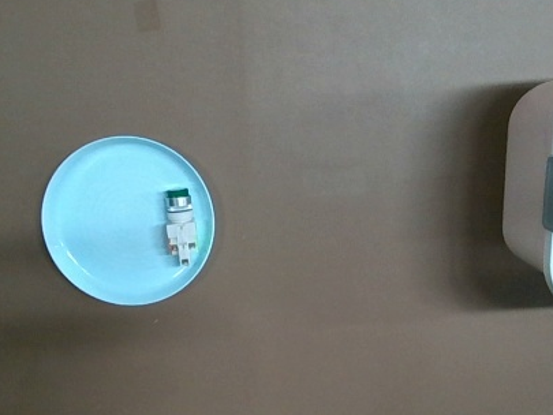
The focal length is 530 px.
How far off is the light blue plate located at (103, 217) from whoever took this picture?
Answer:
58 cm
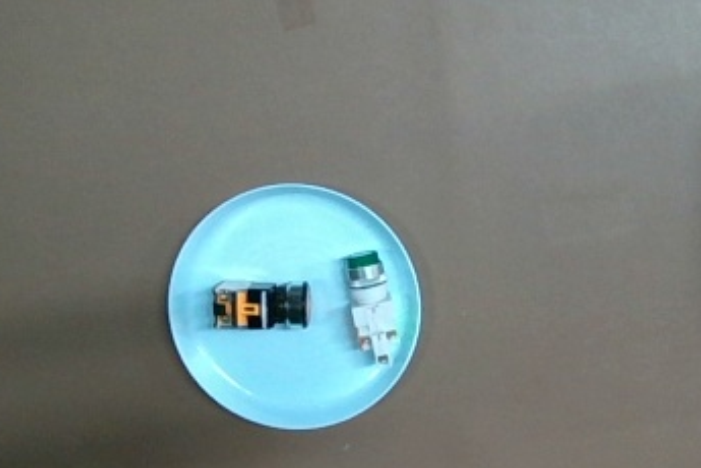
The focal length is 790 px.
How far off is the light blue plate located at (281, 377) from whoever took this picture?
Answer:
60 cm
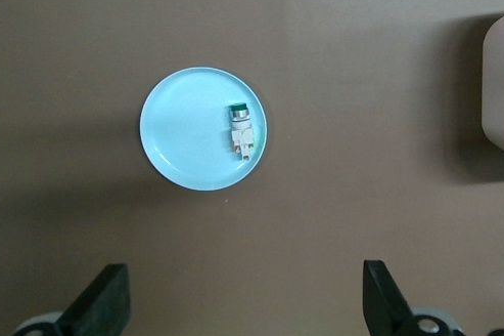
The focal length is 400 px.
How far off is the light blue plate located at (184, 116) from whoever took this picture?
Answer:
59 cm
